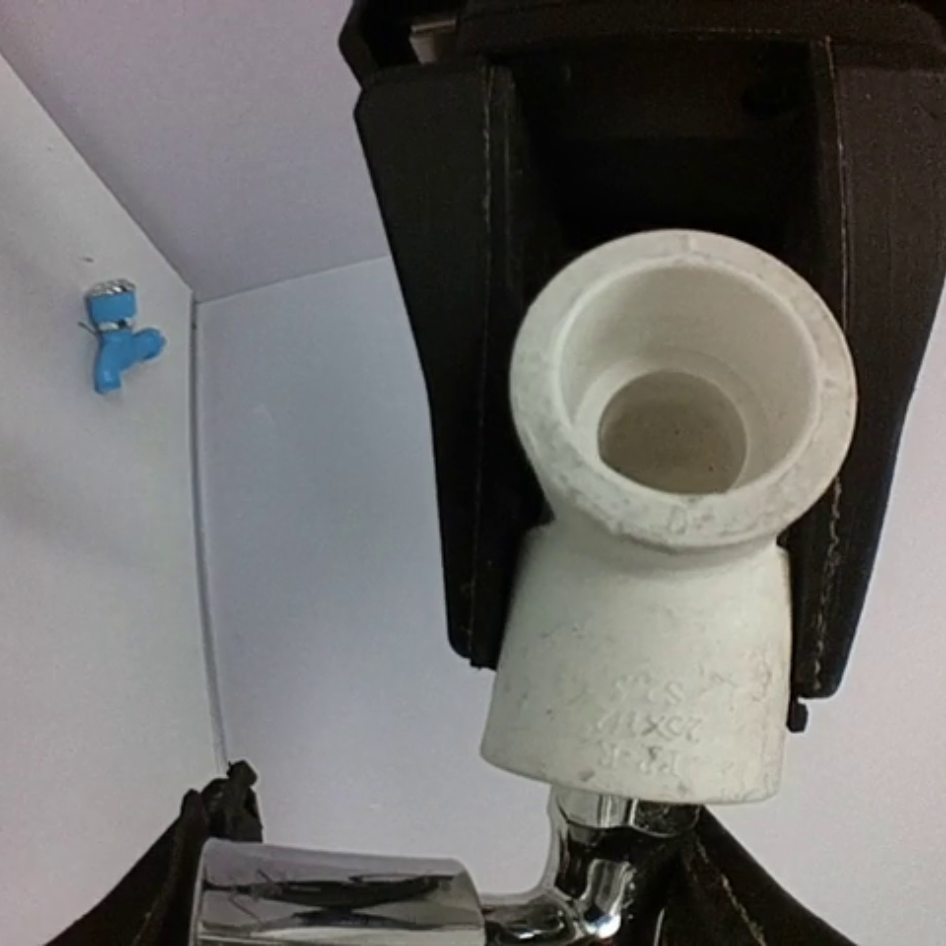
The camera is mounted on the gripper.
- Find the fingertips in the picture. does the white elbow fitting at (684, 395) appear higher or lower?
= higher
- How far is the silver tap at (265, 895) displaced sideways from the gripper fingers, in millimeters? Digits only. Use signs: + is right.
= -22
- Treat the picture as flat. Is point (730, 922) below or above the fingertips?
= below
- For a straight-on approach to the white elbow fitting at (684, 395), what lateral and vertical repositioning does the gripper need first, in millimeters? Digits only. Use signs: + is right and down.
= (26, -62)
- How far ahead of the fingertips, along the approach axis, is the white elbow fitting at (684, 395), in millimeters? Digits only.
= 11
